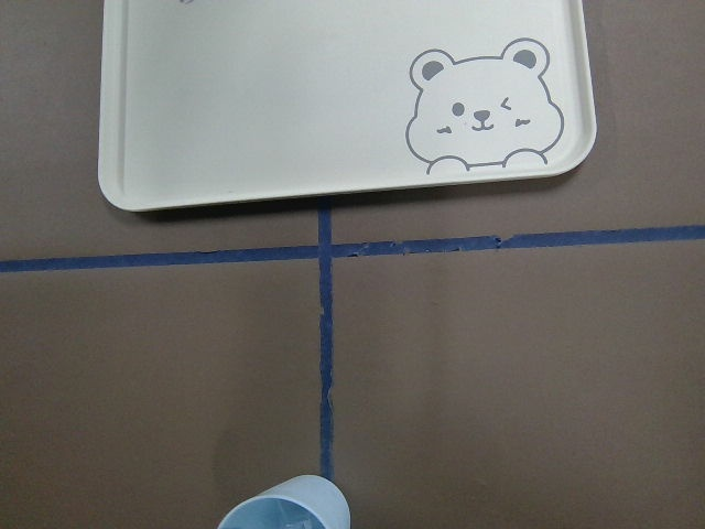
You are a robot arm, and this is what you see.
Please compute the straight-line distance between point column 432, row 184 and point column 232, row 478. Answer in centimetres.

Estimated: 25.9 cm.

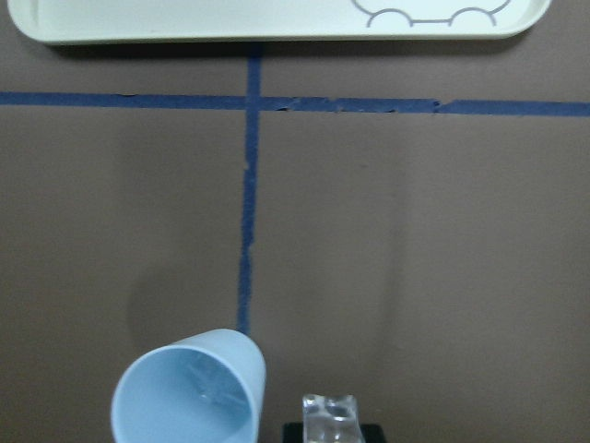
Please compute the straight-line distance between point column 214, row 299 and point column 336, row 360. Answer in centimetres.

Estimated: 9.6 cm.

